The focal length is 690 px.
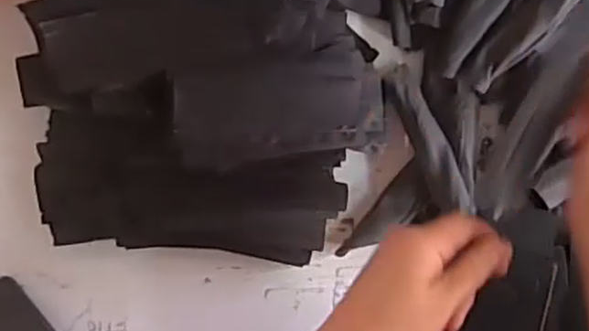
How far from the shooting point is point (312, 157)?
622mm

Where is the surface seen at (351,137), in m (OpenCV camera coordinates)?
(0.050, -0.024, 0.593)

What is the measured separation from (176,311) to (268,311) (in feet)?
0.283

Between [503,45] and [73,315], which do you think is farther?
[73,315]

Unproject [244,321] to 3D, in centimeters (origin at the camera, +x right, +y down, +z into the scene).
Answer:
(-4.6, 14.8, 65.5)

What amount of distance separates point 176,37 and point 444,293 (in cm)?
28.6

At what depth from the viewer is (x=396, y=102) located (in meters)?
0.630

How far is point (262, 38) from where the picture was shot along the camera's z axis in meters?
0.573

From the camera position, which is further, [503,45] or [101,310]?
[101,310]

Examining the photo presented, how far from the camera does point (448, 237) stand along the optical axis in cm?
41.8

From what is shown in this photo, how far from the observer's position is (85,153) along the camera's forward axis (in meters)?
0.615

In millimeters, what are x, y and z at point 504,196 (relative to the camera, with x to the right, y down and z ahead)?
(129, 19, 410)

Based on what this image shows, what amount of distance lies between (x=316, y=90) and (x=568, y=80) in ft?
0.783

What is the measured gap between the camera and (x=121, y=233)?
2.027 ft

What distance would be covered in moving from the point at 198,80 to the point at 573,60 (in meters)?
0.289

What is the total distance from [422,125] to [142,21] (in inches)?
9.65

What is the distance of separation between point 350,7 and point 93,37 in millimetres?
219

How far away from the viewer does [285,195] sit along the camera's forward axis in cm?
62.9

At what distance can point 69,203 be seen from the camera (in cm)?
63.2

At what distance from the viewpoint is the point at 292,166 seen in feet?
2.051
